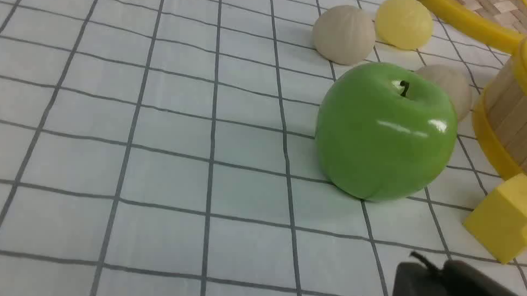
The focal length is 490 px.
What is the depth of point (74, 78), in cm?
31.0
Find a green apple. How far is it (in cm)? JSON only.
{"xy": [386, 129], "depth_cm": 26.1}
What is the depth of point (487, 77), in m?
0.464
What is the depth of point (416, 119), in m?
0.260
